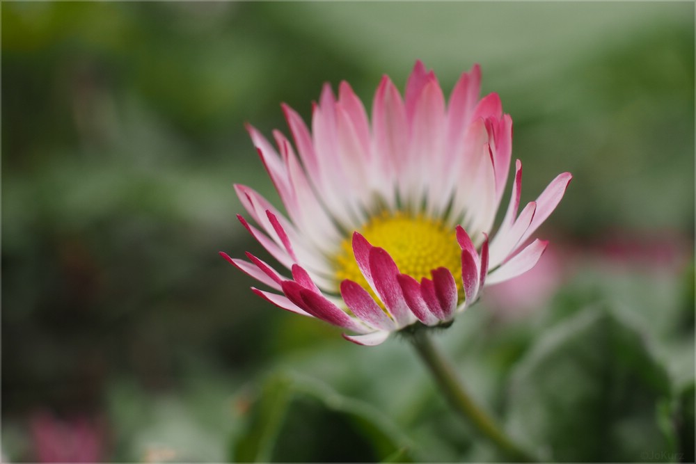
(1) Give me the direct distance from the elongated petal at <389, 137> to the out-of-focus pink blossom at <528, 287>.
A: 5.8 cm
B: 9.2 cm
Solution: A
